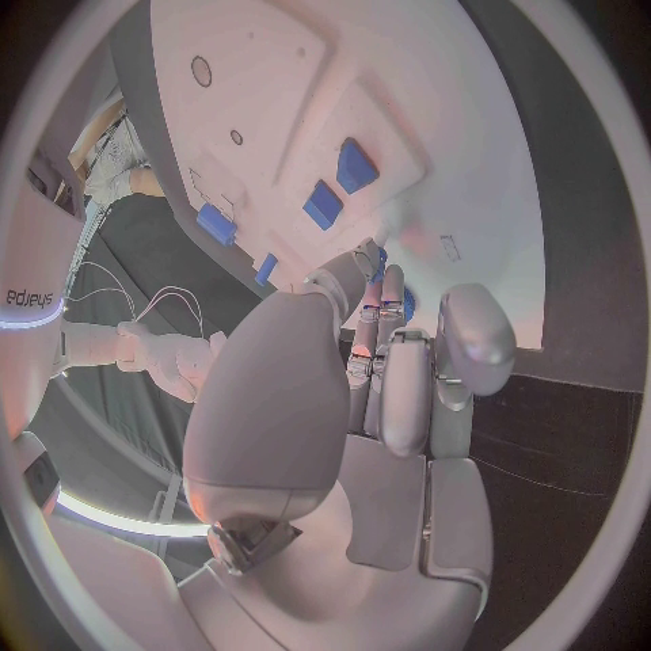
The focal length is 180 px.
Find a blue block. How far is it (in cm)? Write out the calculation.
Pixel: (356, 170)
Edge pixels: (340, 153), (365, 185)
Span in pixels = √((365 − 340)² + (185 − 153)²) = 41 px
Physical span ≈ 1.9 cm
Depth = focal length × physical span / span in pixels = 180 × 1.9 / 41 = 8.3 cm
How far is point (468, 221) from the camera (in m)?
0.08
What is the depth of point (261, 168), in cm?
12.8
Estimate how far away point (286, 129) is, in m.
0.09
